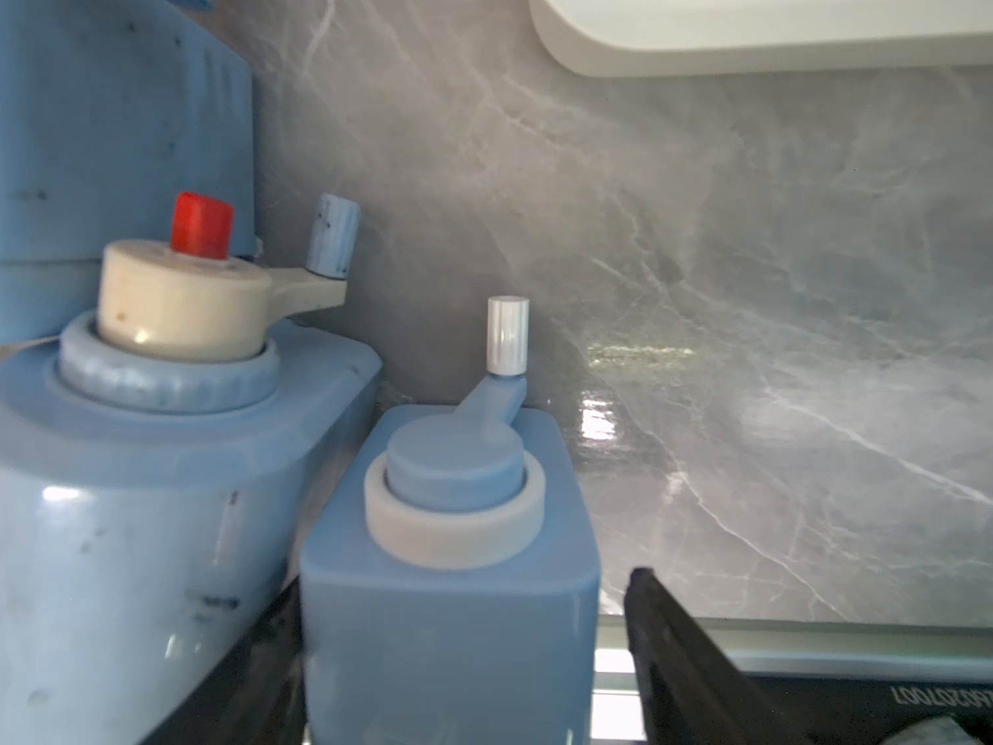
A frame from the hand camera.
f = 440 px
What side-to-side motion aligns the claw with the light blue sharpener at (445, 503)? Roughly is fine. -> left 6 millimeters
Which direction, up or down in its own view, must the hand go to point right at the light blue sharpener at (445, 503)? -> up
